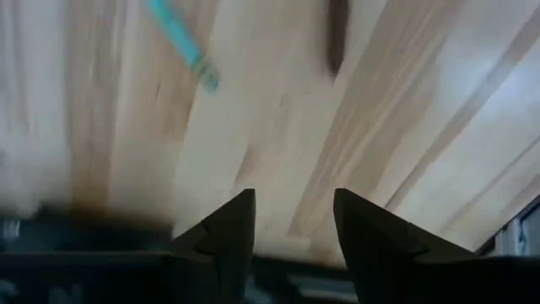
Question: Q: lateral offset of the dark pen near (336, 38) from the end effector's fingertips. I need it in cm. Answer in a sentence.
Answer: In the left-right direction, the dark pen near (336, 38) is displaced from the claw by 2.8 centimeters to the right.

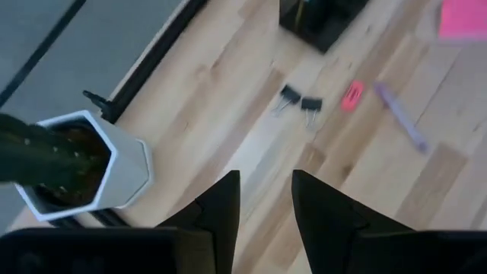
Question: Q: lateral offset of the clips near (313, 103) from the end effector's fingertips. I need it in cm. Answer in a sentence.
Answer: In the left-right direction, the clips near (313, 103) is displaced from the claw by 10.5 centimeters to the right.

